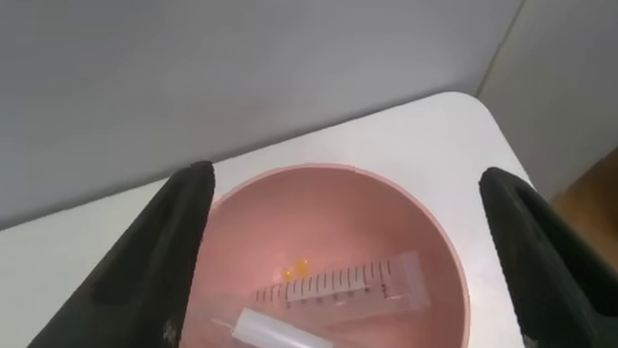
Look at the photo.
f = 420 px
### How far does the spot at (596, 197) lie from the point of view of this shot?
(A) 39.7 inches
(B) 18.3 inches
(A)

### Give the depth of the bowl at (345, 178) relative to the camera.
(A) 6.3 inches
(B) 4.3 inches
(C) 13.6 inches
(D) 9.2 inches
(D)

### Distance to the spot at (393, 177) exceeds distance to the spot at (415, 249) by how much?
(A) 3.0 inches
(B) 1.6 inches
(A)

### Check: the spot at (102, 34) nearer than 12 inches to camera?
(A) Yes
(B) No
(A)

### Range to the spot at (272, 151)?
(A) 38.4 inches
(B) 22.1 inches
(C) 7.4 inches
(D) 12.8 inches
(D)

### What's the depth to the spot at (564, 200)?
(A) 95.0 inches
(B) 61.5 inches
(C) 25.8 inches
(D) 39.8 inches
(D)

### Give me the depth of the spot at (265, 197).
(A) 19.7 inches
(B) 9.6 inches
(B)

